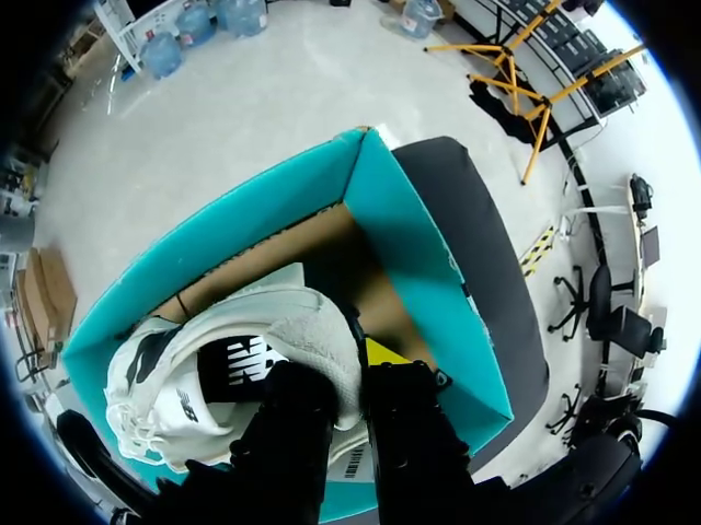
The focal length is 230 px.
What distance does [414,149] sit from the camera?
1.014 ft

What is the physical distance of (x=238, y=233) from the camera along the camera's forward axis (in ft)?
0.598

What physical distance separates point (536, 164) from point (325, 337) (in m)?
2.144

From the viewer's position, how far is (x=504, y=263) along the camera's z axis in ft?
1.074

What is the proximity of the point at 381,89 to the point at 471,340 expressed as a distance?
1.501 m

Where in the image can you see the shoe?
[242, 362]

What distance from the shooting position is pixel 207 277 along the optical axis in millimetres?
245

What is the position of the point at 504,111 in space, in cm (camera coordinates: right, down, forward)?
(121.7, -117.9, 128.1)

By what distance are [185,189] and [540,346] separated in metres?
1.518

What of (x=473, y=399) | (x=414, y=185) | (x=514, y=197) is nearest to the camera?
(x=473, y=399)

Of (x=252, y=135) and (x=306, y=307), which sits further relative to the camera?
(x=252, y=135)

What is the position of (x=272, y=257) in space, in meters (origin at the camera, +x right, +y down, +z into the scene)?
(-0.094, 0.000, 0.261)

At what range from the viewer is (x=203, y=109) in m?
0.972

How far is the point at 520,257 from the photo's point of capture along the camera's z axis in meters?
1.259

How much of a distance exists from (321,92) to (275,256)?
1.279 m

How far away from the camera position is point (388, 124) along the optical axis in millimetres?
1150

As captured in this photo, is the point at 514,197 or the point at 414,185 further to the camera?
the point at 514,197

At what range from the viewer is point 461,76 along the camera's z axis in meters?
1.289
